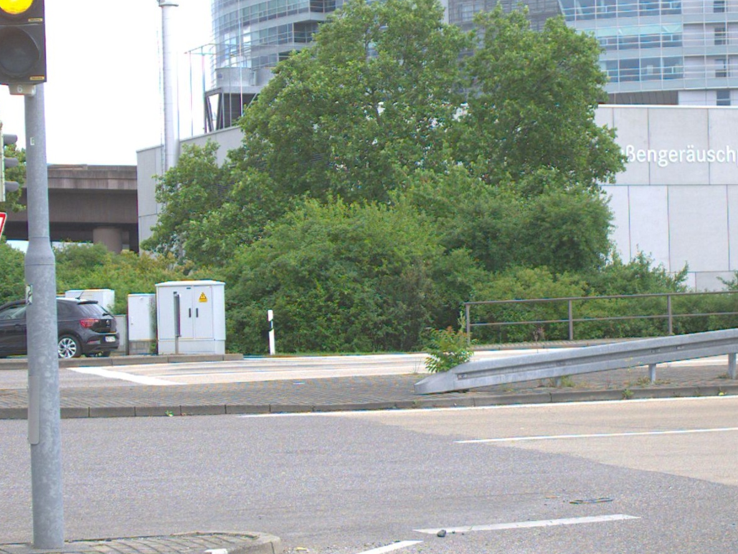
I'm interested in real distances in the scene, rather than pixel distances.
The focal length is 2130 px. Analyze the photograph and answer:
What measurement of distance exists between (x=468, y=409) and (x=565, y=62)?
57.1m

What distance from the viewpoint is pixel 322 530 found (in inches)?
520

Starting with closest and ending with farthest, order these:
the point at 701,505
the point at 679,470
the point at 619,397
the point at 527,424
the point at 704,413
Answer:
the point at 701,505 → the point at 679,470 → the point at 527,424 → the point at 704,413 → the point at 619,397

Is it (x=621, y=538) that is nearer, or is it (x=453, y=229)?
(x=621, y=538)

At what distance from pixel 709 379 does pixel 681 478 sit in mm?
11642

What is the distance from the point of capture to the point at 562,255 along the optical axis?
53565mm

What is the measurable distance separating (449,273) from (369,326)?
2.54 metres

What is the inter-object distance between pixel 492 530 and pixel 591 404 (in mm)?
11747

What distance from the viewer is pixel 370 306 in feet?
168

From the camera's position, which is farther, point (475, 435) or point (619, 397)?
point (619, 397)

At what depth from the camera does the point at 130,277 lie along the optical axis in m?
53.4

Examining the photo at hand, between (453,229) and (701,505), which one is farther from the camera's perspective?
(453,229)

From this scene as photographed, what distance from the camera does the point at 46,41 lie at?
10.8 meters

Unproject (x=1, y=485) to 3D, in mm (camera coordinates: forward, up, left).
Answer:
(16156, -1571, 2796)

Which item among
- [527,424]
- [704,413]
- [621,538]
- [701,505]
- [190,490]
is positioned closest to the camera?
[621,538]

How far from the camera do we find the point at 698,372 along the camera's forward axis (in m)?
29.0

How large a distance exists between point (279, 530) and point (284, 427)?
851cm

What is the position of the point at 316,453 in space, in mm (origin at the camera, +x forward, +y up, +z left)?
(18583, -1528, 459)

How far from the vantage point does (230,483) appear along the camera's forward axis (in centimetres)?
1609

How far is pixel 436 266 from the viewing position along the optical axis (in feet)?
168

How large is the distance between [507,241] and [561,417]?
3084cm

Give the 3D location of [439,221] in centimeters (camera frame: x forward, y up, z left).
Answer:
(5419, 139, -179)

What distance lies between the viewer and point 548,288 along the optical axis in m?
50.8
